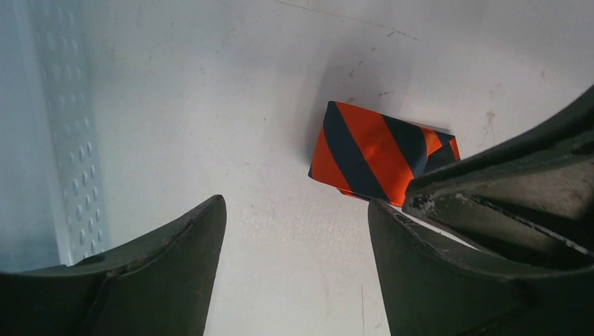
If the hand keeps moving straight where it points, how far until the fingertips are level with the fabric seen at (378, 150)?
5.8 centimeters.

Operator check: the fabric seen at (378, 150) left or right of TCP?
Right.

